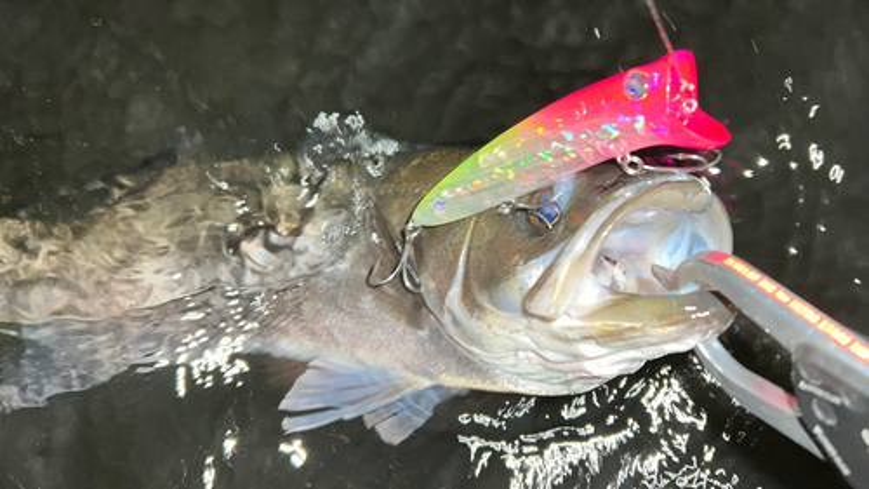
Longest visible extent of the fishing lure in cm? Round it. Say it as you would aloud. thirteen centimetres
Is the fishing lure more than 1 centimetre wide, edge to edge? yep
